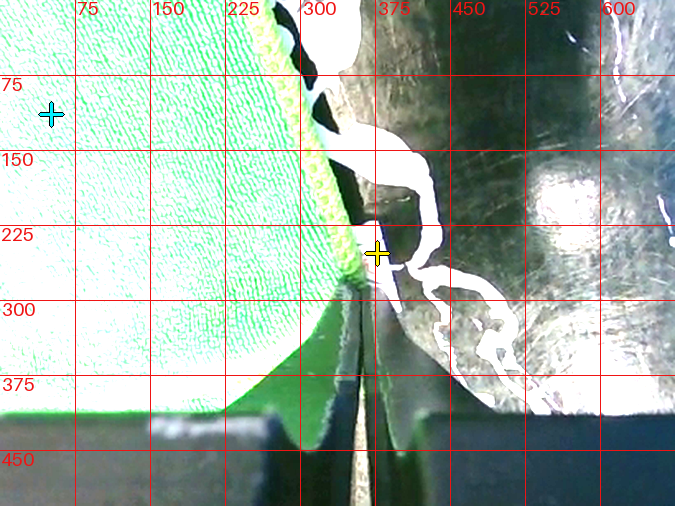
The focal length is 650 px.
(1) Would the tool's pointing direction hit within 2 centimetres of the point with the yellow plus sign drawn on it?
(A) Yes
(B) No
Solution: A
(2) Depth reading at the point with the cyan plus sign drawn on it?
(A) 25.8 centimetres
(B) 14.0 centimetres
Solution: B
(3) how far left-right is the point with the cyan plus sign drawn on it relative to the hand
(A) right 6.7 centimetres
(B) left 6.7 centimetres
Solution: B
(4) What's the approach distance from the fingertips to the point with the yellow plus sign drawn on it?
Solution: 0.9 centimetres
